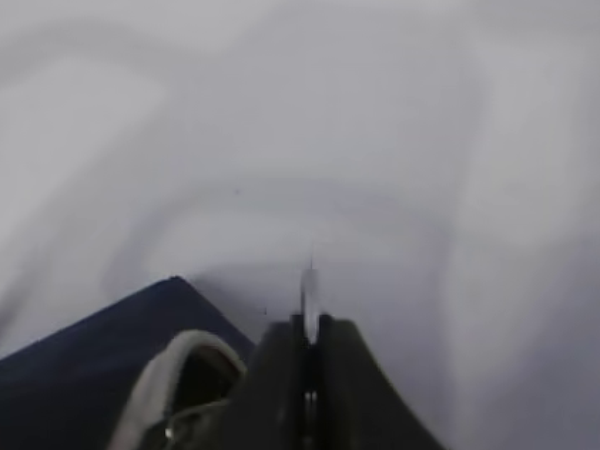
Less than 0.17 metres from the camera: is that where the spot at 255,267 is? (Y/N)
N
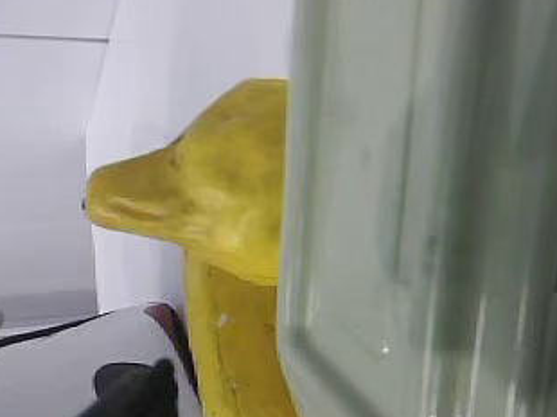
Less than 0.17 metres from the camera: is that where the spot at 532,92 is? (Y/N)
Y
